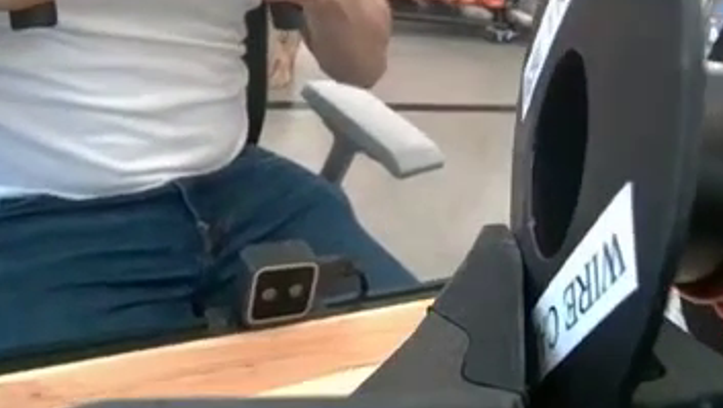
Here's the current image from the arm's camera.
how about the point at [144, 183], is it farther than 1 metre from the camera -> no
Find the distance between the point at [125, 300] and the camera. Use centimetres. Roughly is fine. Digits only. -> 69
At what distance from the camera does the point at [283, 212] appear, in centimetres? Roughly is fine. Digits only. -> 81
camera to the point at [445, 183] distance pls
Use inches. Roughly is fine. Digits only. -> 94
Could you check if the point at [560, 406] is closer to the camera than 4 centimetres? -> no
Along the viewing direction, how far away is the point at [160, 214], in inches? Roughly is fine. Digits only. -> 30
